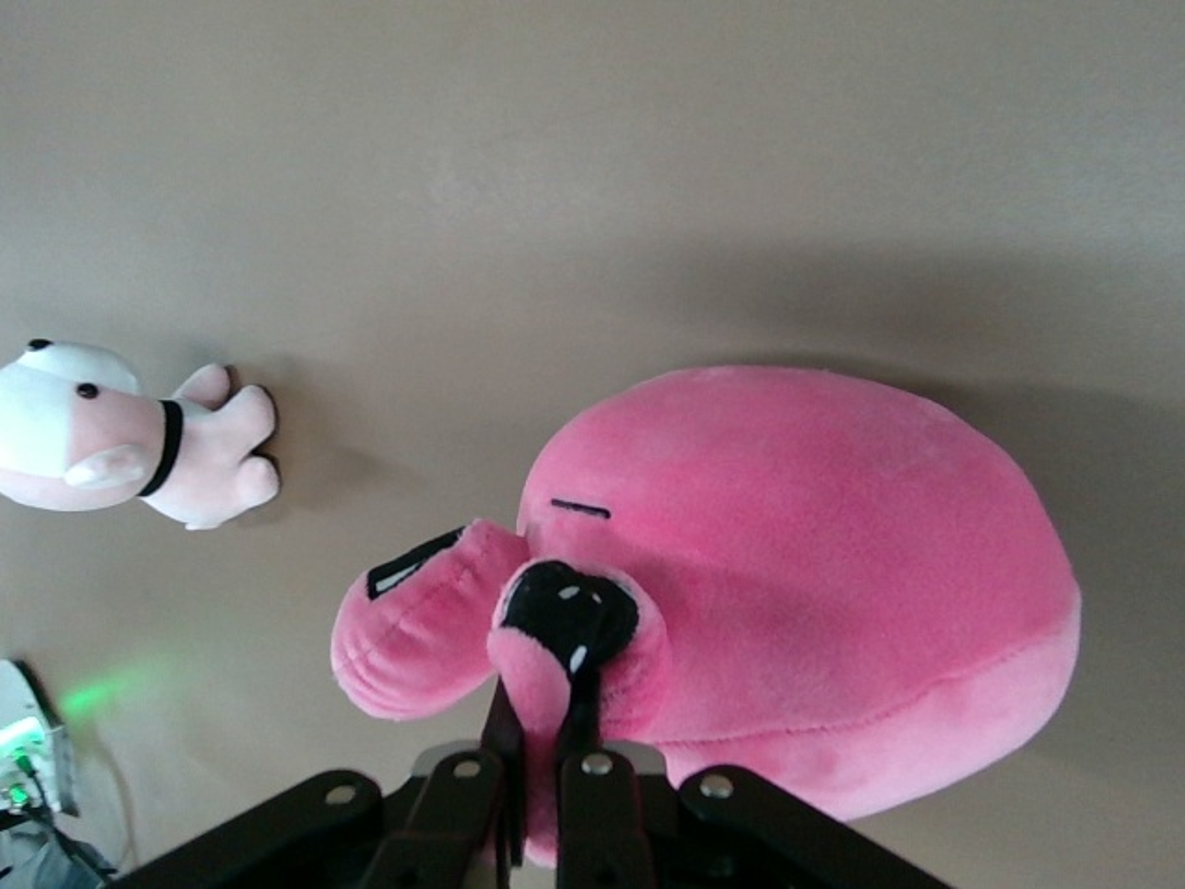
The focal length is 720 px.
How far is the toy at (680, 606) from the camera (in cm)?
20.3
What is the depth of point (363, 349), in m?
0.482
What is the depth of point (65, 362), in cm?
44.9
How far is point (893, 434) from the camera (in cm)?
22.0
